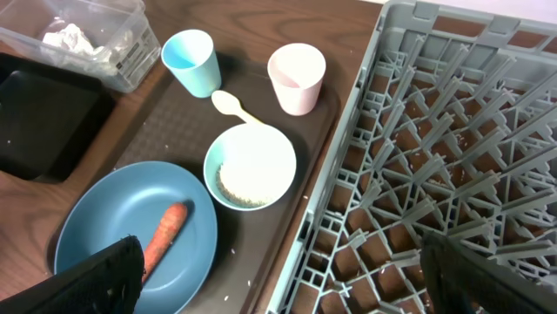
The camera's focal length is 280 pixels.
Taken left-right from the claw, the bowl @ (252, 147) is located 3 cm left.
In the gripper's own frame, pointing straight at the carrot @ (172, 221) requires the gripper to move down.
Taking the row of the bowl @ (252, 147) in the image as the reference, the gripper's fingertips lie below it.
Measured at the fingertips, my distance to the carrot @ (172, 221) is 30 cm.
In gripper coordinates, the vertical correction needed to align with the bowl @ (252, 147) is 9 cm down.
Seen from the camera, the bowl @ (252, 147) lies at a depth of 40 cm.
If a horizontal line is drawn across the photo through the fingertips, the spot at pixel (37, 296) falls below it.
